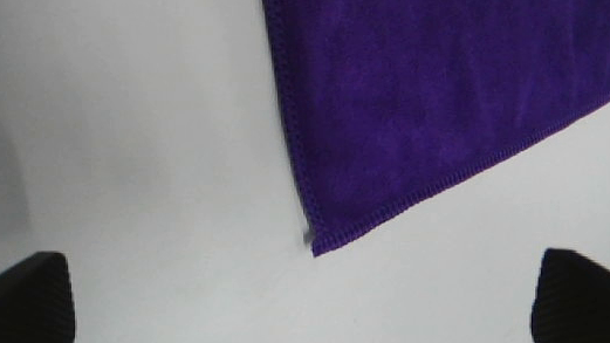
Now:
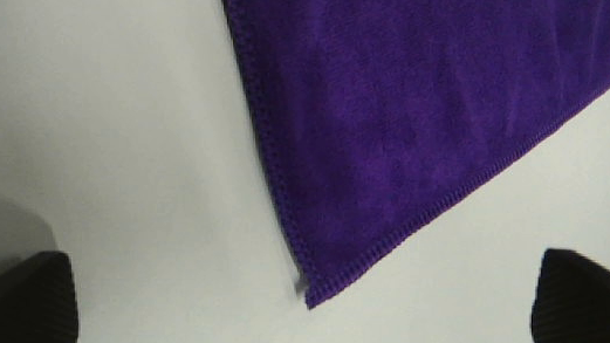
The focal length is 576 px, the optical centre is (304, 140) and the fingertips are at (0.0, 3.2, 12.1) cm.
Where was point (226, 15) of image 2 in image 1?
out of view
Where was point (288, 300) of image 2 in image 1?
[297, 247]
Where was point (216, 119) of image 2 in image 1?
[244, 80]
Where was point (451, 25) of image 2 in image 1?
[467, 17]
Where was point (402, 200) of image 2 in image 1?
[408, 173]
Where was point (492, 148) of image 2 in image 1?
[500, 135]
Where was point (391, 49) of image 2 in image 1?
[408, 34]
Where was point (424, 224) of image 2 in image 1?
[427, 197]
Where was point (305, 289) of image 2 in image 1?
[312, 239]
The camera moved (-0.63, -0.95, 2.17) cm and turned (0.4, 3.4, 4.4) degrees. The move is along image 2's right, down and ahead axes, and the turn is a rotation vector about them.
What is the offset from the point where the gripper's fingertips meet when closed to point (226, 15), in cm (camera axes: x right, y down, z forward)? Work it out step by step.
In image 1: out of view, so can't triangulate
Depth ≈ 14.5 cm
Right of the camera = (x - centre x) · depth / focal length = (226 - 304) · 14.5 / 576 = -2.0 cm
Down from the camera = (y - centre y) · depth / focal length = (15 - 140) · 14.5 / 576 = -3.1 cm
Offset = (right, down, depth) - fingertips = (-2.0, -3.1, 14.5) - (0.0, 3.2, 12.1) = (-2.0, -6.3, 2.4) cm
Between the fingers? no
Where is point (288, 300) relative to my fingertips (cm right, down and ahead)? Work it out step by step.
In image 1: (297, 247)
Lens distortion: small
With the camera's turn undone = (297, 247) rotated by (-0.4, -3.4, -4.4) degrees = (271, 253)
Parallax in y = 253 - 300 = -47 px
Pixels from centre = 253 - 140 = 113 px
Depth = (focal length · move down - pixels from centre · move ahead) / parallax = (576 · (-0.95) - 113 · 2.17) / (-47) = (-547.2 - 245.21) / (-47) = -792.41 / (-47) = 16.9 cm
Right of the camera = (x - centre x) · depth / focal length = (288 - 304) · 16.9 / 576 = -0.5 cm
Down from the camera = (y - centre y) · depth / focal length = (300 - 140) · 16.9 / 576 = 4.7 cm
Offset = (right, down, depth) - fingertips = (-0.5, 4.7, 16.9) - (0.0, 3.2, 12.1) = (-0.5, 1.5, 4.8) cm
Between the fingers? no
